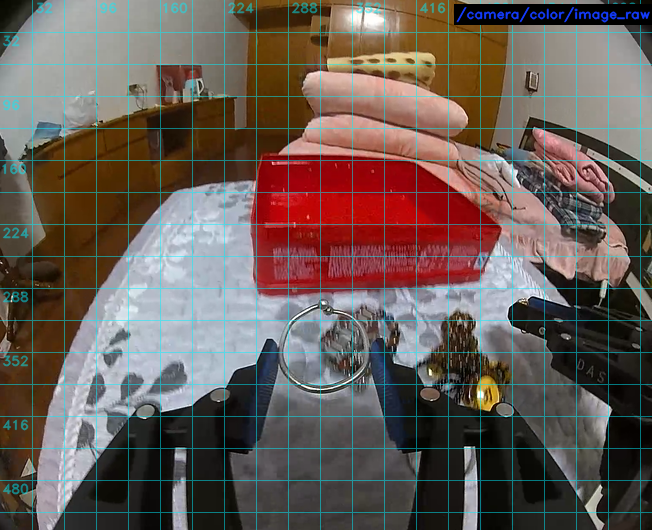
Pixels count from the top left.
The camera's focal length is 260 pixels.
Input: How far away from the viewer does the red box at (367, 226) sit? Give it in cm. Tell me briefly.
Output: It's about 19.1 cm away.
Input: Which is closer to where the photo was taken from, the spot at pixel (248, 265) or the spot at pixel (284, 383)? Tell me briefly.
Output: Pretty sure it's the spot at pixel (284, 383).
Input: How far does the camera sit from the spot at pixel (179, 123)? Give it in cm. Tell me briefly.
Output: 173.3 cm.
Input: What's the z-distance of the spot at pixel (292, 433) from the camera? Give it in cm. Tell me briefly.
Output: Somewhere near 12.7 cm.
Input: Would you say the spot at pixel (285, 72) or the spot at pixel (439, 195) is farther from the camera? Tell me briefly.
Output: Probably the spot at pixel (285, 72).
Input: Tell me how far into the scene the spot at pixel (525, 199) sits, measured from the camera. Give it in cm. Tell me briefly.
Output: Approximately 80.2 cm.
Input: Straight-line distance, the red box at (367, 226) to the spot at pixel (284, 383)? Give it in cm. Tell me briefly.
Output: roughly 12.4 cm
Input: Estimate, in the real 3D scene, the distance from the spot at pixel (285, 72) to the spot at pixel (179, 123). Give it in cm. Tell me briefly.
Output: It comes to 207.2 cm.
